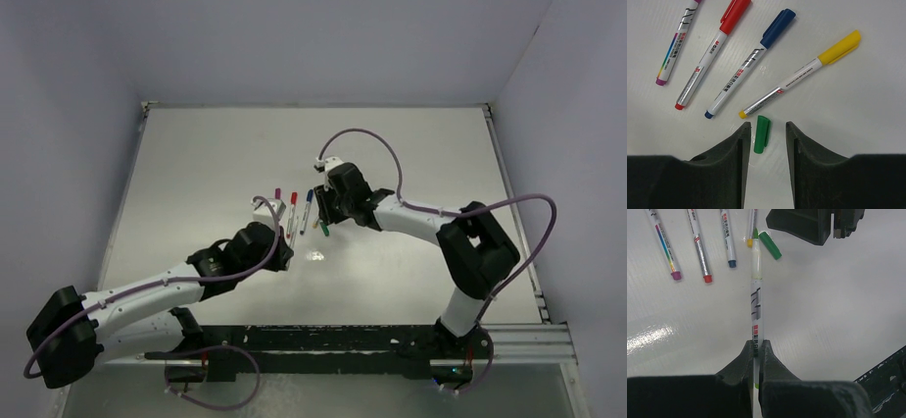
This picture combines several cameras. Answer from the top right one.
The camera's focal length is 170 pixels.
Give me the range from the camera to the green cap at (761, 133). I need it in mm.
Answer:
183 millimeters
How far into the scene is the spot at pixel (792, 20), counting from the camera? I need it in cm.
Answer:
16.8 centimeters
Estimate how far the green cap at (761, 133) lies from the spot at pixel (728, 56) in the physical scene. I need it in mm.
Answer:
90 millimeters
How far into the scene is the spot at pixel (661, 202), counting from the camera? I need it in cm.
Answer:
3.3 centimeters
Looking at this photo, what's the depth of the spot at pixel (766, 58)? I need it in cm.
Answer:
17.8 centimeters
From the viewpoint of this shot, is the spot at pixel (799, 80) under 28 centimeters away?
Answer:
Yes
